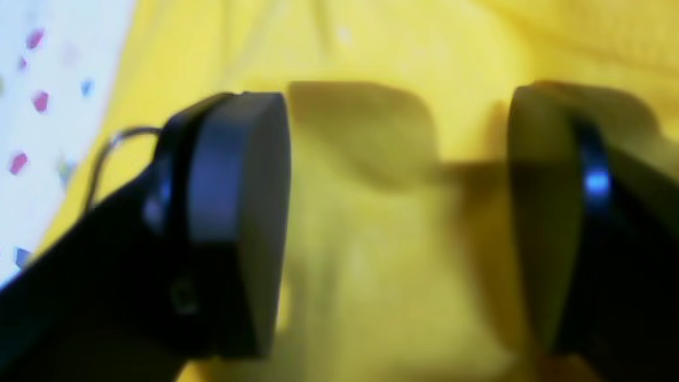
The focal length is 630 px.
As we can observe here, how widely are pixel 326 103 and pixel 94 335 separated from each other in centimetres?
9.1

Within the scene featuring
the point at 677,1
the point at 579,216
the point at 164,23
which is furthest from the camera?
the point at 164,23

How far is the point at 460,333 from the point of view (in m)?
0.14

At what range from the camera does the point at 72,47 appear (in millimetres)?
217

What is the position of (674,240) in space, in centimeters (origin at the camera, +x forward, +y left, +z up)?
(7.0, -3.9, -0.6)

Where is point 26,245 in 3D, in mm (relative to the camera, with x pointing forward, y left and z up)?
(229, 108, -18)

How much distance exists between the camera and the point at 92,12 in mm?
213

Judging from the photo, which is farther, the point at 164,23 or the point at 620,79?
the point at 164,23

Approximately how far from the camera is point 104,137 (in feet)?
0.68

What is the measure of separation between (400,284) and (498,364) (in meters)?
0.03

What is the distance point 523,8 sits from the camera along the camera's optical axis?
0.439 feet

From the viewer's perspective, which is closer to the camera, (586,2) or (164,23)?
(586,2)

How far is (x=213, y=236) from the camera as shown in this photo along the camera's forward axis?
3.29 inches

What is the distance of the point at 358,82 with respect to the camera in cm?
15.0

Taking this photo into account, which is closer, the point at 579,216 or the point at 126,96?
the point at 579,216

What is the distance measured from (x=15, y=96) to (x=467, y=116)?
17.2 centimetres

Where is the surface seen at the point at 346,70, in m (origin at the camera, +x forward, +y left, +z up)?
(0.152, -0.002, 0.030)

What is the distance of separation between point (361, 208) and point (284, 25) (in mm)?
52

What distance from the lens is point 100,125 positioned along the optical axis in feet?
0.69

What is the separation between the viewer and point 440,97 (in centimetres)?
14.3

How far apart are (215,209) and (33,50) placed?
0.583 ft

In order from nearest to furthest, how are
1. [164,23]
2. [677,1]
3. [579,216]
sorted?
1. [579,216]
2. [677,1]
3. [164,23]
